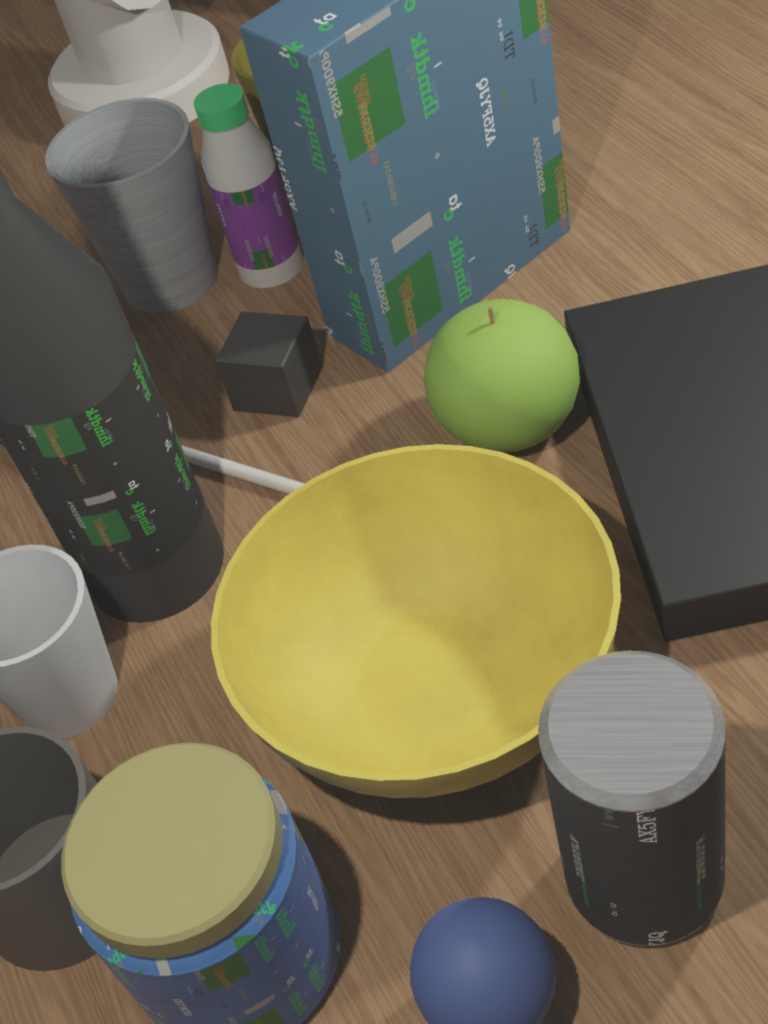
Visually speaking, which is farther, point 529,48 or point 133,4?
point 133,4

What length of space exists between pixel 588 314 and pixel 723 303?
73 millimetres

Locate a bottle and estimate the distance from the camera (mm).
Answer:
[246,189], 823 mm

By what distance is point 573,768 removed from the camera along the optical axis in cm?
48.0

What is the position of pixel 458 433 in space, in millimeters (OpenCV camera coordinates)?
(39, -41, 721)

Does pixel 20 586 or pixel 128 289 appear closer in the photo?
pixel 20 586

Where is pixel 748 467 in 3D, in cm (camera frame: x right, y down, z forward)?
(17.8, -2.2, 67.2)

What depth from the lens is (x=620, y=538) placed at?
69.6 cm

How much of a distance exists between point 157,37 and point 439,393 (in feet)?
1.462

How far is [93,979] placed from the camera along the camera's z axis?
23.37 inches

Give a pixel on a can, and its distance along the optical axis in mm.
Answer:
(637,794), 469 mm

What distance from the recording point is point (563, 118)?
94.0cm

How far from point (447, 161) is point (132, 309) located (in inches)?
9.82

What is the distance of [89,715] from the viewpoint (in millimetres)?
673

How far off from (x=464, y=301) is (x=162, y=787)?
40.1cm

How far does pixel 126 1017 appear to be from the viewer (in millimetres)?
580

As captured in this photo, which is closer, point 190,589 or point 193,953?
point 193,953

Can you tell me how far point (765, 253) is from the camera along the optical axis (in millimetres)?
814

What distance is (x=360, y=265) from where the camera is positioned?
0.746m
